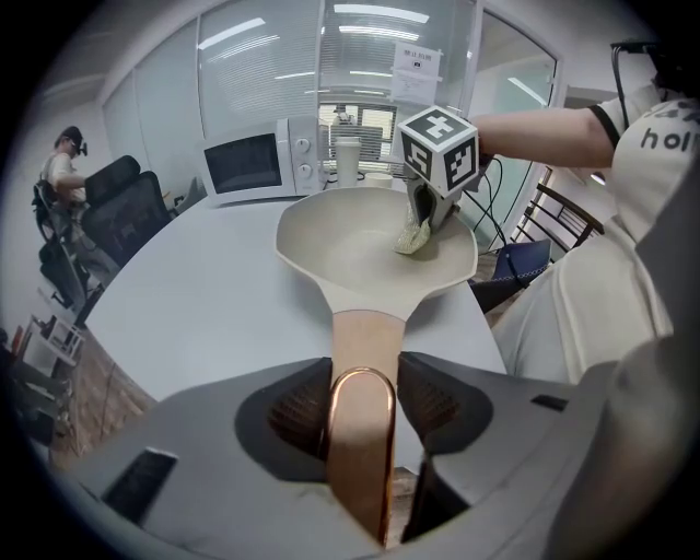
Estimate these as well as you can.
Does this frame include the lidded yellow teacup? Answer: no
Please report the distance between the lens and point (216, 254). Answer: From the look of it, point (216, 254) is 30.9 cm from the camera.
